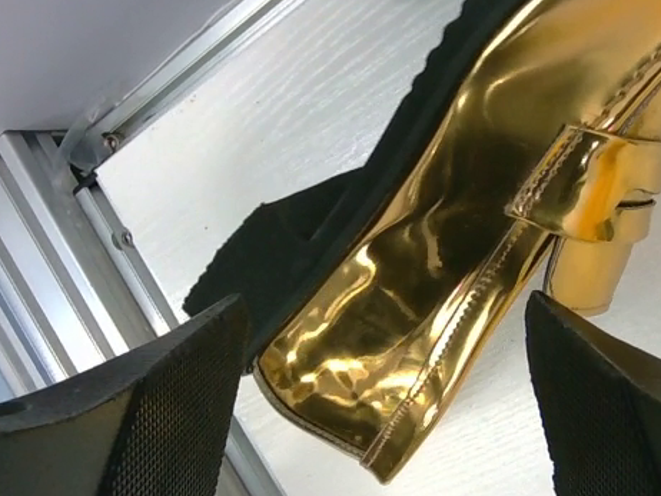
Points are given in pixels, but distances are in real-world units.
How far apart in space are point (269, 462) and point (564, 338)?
0.217 m

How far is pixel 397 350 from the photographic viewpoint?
18.4 centimetres

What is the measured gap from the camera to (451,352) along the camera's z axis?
175mm

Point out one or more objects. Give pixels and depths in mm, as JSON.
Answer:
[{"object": "gold shoe", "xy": [492, 219], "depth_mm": 156}]

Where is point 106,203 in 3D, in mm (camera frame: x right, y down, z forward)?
(-123, -25, 321)

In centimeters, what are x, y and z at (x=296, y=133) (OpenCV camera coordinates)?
(-1.5, -5.2, 25.4)

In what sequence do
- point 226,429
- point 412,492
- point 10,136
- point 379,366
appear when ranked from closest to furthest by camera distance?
point 226,429
point 379,366
point 412,492
point 10,136

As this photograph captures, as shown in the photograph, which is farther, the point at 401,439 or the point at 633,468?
the point at 401,439

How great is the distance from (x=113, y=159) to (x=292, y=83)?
0.106 meters

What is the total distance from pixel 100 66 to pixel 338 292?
0.198 m

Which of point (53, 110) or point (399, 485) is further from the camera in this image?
point (53, 110)

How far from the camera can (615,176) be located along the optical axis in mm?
139

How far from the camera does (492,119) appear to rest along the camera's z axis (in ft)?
0.463

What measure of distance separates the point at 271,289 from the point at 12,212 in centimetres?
21.4

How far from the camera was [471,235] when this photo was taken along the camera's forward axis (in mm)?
160

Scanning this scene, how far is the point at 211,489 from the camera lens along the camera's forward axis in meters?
0.123

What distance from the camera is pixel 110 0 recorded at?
9.94 inches

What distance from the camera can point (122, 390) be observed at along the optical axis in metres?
0.088
